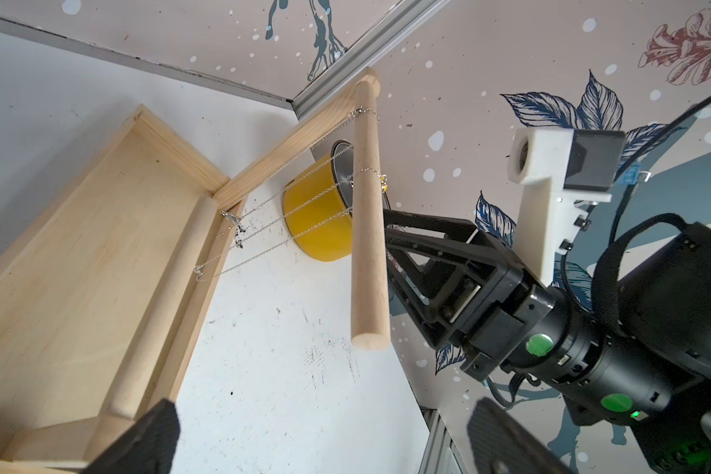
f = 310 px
How should I move, left or right, to get my gripper in line with the long round crossbar near [365, 236]?
A) right B) left
Answer:
A) right
Looking at this photo, what's the depth of the long round crossbar near [365, 236]?
A) 16 cm B) 65 cm C) 32 cm
Answer:
A) 16 cm
What is the vertical displacement of the long round crossbar near [365, 236] from the gripper axis in the gripper frame, in cm? Round it.
Answer:
Up 2 cm
